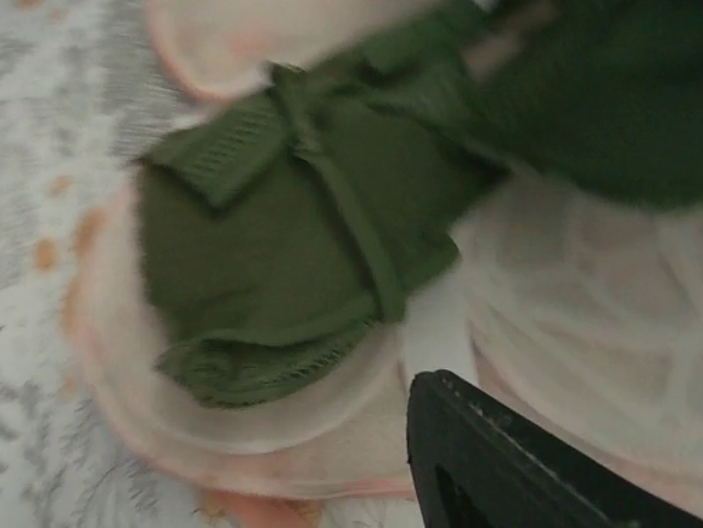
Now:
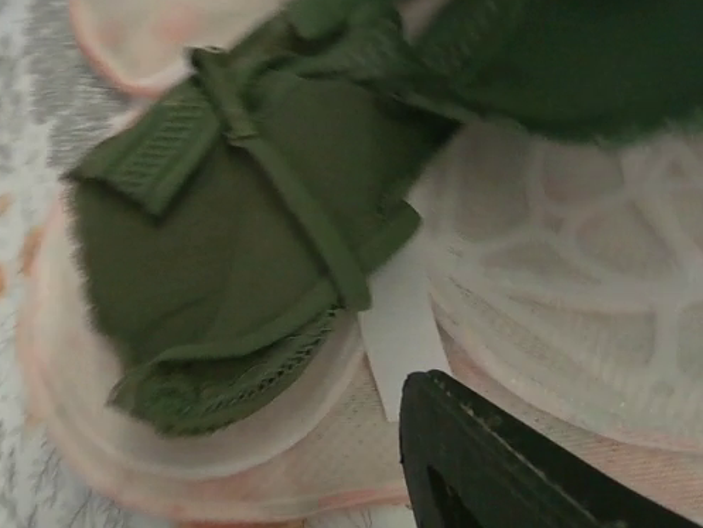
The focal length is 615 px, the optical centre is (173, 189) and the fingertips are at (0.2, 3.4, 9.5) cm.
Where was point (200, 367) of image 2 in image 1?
[242, 350]
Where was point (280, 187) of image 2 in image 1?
[342, 200]
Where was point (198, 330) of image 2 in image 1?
[244, 317]
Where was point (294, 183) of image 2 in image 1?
[355, 198]
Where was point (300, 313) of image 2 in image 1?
[339, 318]
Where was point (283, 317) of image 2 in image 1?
[323, 319]
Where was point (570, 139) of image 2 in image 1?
[618, 200]
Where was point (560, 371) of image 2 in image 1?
[579, 395]
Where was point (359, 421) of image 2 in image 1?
[387, 420]
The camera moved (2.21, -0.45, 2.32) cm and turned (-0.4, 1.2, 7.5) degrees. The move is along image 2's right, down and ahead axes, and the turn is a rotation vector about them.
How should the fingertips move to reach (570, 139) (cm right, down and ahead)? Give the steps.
Same point in image 1: (618, 200)
Lens distortion: too large to triangulate
Depth by eye: about 18.1 cm
Right of the camera = (x - centre x) * depth / focal length = (570 - 173) * 18.1 / 615 = 11.7 cm
Down from the camera = (y - centre y) * depth / focal length = (139 - 189) * 18.1 / 615 = -1.5 cm
From the fingertips = (right, down, depth) - fingertips = (11.7, -1.5, 18.1) - (0.2, 3.4, 9.5) = (11.5, -4.9, 8.6) cm
Would the fingertips close on that exact spot? no
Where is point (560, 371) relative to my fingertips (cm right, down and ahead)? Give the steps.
Same point in image 1: (579, 395)
Lens distortion: small
Without the rotation = (579, 395) rotated by (0.4, -1.2, -7.5) degrees = (583, 334)
Disparity in y = 334 - 371 = -37 px
Pixels from centre = 334 - 189 = 145 px
Depth = (focal length * move down - pixels from centre * move ahead) / disparity = (615 * (-0.45) - 145 * 2.32) / (-37) = (-276.75 - 336.4) / (-37) = -613.15 / (-37) = 16.6 cm
Right of the camera: about 10.6 cm
Down from the camera: about 5.0 cm
From the fingertips = (right, down, depth) - fingertips = (10.6, 5.0, 16.6) - (0.2, 3.4, 9.5) = (10.4, 1.6, 7.1) cm
Would the fingertips close on that exact spot? no
